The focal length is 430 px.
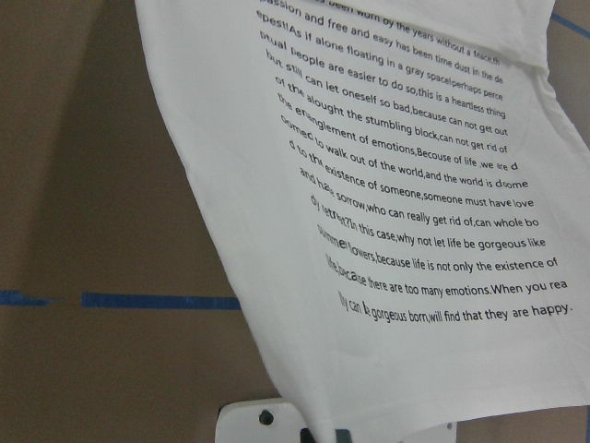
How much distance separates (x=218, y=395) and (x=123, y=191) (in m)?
0.175

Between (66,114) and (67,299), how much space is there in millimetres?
131

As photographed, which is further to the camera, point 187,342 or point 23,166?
point 187,342

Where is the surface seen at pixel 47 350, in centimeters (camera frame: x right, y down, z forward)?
(-17.0, 8.6, 29.3)

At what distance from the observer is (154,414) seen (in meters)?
0.321

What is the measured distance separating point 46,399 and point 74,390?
17mm

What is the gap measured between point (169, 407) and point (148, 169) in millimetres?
182

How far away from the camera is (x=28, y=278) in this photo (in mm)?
290

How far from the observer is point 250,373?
1.162 feet

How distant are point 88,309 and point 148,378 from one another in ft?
0.225

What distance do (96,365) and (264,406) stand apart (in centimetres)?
13.3

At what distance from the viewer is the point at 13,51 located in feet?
0.954

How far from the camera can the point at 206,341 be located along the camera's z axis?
1.119 feet

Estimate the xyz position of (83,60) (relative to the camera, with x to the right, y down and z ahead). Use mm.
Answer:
(-154, -119, 310)

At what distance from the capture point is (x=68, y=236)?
0.302m

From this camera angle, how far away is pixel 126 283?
1.042 ft

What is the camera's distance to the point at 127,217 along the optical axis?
1.050 ft

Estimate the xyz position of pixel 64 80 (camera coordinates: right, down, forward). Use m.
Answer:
(-0.165, -0.102, 0.304)

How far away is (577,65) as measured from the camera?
1.849 ft

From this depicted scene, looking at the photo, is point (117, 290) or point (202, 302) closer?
point (117, 290)

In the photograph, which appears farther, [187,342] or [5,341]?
[187,342]
